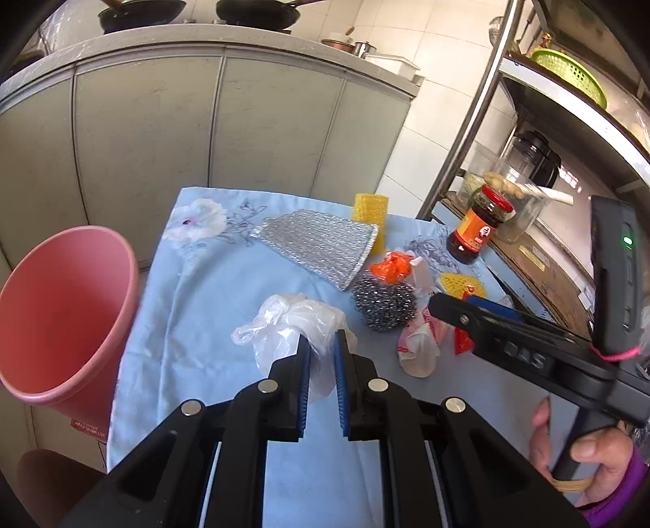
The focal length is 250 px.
(1) Tell me the distance between the surface at (440, 88) and the surface at (365, 323).
A. 191.5 cm
B. 100.6 cm
C. 364.7 cm
Solution: B
(2) How far is the surface at (164, 425) away from the surface at (413, 241)?
A. 12.8 cm
B. 22.1 cm
C. 38.2 cm
D. 65.8 cm
Solution: C
(3) Find the difference in distance from the camera, the surface at (413, 241) versus the surface at (164, 425).
A. 31.8 cm
B. 11.3 cm
C. 19.0 cm
D. 6.7 cm
Solution: A
(4) Based on this photo, what's the distance between the surface at (497, 327) and the surface at (499, 105)?
A. 55.4 cm
B. 33.0 cm
C. 19.6 cm
D. 93.2 cm
Solution: D
(5) the surface at (473, 292) or the surface at (440, 88) nearer to camera
A. the surface at (440, 88)
B. the surface at (473, 292)
Solution: B
